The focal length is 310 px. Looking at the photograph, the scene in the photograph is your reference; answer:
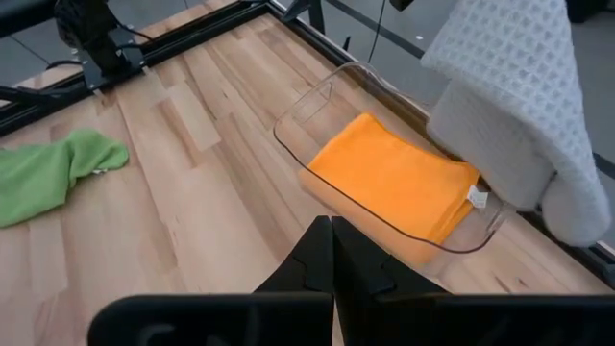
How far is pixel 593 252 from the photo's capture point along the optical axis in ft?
1.085

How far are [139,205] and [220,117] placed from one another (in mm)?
198

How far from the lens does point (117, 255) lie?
0.425 m

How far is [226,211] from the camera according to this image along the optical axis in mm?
440

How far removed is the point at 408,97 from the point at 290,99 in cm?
20.1

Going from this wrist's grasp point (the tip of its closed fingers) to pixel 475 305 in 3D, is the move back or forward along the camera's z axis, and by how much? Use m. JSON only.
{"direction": "back", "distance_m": 0.074}

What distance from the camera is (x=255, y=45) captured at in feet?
2.205

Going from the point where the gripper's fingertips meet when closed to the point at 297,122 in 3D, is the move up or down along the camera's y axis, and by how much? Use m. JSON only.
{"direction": "up", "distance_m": 0.105}

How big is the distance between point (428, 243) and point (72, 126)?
0.666 metres

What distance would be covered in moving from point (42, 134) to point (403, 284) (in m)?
0.762

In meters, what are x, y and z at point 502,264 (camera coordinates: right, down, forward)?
(0.222, 0.101, 0.346)

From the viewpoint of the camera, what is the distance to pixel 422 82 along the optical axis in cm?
171.7

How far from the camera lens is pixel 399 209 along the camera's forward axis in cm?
38.2

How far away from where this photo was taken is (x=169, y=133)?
0.551 meters

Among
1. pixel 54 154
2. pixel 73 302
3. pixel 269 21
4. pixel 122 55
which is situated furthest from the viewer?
pixel 269 21

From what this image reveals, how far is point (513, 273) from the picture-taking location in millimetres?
339

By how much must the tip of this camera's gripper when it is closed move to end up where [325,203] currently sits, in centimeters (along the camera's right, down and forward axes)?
(1.9, 2.1, 31.5)

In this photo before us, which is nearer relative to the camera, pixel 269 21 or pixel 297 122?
pixel 297 122

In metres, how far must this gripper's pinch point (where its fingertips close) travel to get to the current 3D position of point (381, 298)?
0.051

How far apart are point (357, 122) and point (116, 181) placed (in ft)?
1.301

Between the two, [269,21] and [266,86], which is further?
[269,21]

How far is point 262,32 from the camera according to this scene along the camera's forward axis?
69.8cm

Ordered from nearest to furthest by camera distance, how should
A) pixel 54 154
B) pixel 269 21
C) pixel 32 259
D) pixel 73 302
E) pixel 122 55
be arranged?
pixel 73 302 < pixel 32 259 < pixel 54 154 < pixel 122 55 < pixel 269 21

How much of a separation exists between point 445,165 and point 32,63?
0.979 metres

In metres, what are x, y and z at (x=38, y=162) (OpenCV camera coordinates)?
(-0.451, -0.019, 0.524)

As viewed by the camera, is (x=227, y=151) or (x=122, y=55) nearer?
(x=227, y=151)

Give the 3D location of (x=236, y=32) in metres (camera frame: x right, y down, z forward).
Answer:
(-0.154, -0.327, 0.714)
